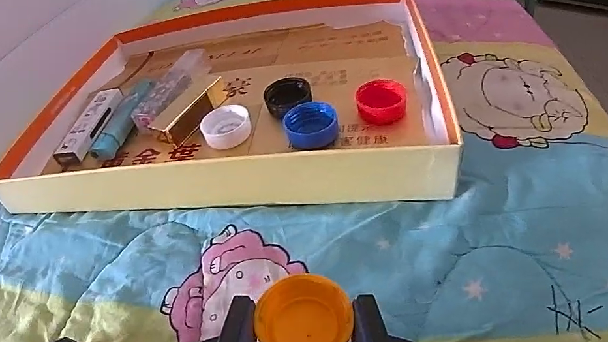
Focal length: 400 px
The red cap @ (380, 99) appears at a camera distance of 9.4 in.
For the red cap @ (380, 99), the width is 1.2 in.
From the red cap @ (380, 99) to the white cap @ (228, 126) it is 3.8 in.
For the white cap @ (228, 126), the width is 1.2 in.
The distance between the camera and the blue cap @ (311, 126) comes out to 9.1 in.
